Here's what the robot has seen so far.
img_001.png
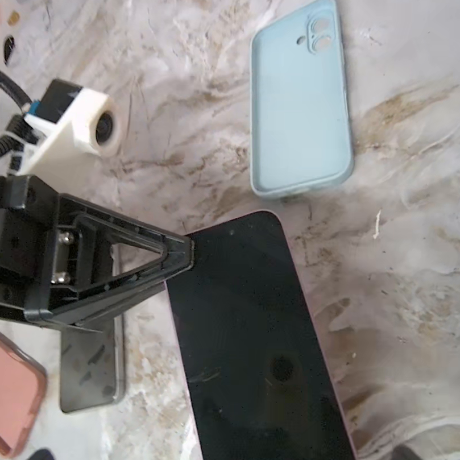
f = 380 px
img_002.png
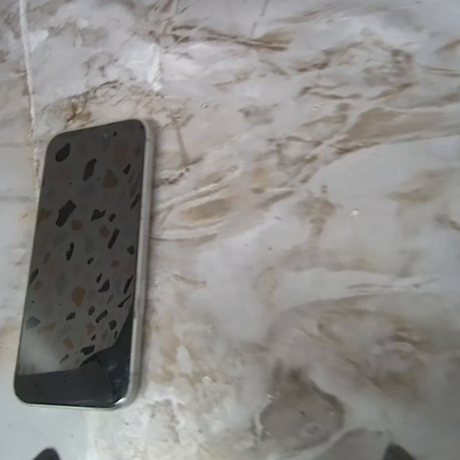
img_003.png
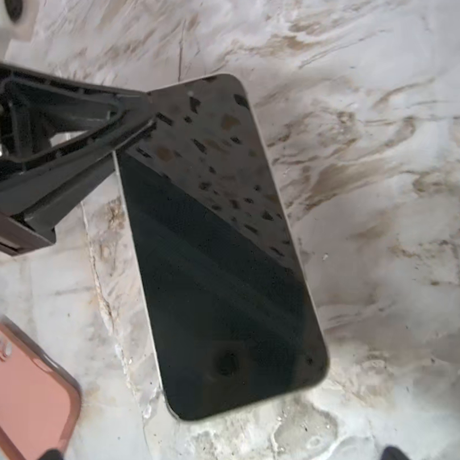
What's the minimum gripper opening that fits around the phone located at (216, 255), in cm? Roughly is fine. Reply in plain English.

To grasp the phone located at (216, 255), the gripper must open about 7 centimeters.

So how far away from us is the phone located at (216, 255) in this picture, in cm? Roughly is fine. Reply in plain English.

The phone located at (216, 255) lies at roughly 16 centimeters from the camera.

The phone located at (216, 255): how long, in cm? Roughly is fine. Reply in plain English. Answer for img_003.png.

Taking its longest dimension, the phone located at (216, 255) measures about 15 centimeters.

